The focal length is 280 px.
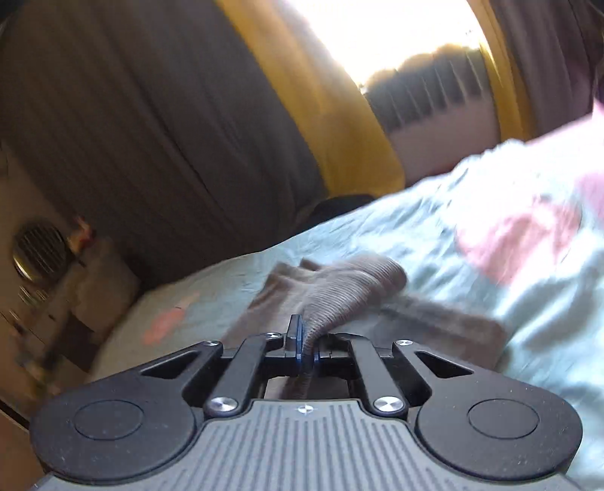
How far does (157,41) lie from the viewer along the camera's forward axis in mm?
777

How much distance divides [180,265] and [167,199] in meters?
0.450

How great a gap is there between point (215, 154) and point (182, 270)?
804mm

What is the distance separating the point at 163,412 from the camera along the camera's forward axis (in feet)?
0.164

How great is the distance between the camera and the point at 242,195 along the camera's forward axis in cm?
122.8

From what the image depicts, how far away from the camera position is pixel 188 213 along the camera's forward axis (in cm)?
132.5

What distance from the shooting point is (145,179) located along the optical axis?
122.9 centimetres

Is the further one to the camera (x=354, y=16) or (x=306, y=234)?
(x=354, y=16)

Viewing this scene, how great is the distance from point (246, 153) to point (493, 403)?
119.2 centimetres

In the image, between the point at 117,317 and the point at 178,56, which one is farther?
the point at 117,317

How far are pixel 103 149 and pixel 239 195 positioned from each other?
833 mm

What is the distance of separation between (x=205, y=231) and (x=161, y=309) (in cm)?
86.7

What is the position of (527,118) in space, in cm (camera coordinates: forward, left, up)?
(77.5, -88.5, 55.6)

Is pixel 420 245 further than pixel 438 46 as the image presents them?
No

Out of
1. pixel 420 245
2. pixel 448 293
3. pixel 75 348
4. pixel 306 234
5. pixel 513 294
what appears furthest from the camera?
pixel 75 348

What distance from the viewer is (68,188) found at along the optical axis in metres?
1.328

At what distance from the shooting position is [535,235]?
196 mm

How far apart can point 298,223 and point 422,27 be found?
0.992 m

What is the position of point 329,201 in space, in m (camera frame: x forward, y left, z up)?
(1.134, -0.089, 0.226)

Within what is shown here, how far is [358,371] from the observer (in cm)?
7.3

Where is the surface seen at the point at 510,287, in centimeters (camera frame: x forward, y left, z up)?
(18.7, -16.5, -2.4)

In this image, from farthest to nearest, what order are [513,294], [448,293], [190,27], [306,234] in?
[190,27] → [306,234] → [448,293] → [513,294]

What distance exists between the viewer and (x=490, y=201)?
0.259m
